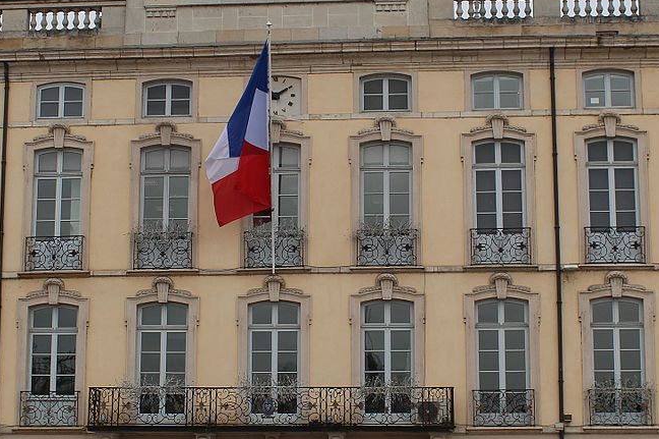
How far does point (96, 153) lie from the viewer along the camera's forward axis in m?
28.9

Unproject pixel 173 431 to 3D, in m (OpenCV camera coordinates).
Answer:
(-3.07, 4.16, 27.00)

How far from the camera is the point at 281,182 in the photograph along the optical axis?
28629 millimetres

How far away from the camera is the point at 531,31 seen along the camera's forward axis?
2876 cm

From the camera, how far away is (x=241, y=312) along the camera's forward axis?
1101 inches

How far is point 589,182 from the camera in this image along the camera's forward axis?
28341mm

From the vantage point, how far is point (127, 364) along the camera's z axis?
28.0 metres

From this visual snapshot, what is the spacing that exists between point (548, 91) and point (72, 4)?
10210 mm

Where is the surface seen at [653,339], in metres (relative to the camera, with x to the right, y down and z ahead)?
(6.44, 2.39, 27.58)

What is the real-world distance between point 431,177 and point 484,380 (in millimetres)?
4248

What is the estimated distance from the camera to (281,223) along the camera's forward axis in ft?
93.2

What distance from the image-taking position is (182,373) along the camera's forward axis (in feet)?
92.0

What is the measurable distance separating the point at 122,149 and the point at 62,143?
4.19 ft

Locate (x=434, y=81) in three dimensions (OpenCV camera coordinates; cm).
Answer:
(218, -285, 2875)

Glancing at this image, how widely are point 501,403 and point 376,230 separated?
4278mm

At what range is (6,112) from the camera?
29.0 m

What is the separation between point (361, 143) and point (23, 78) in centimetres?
731

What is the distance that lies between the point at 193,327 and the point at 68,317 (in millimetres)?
2663
